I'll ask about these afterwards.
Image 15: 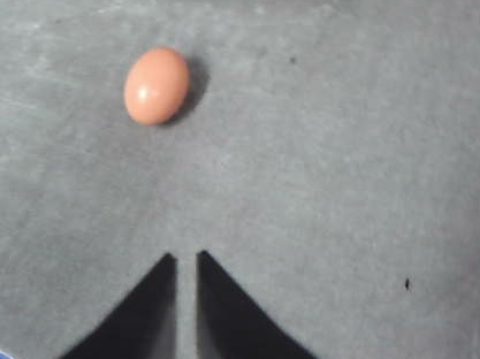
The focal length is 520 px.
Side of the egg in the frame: left.
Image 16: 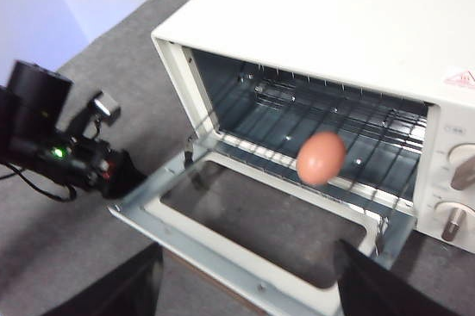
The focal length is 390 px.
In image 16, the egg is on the right.
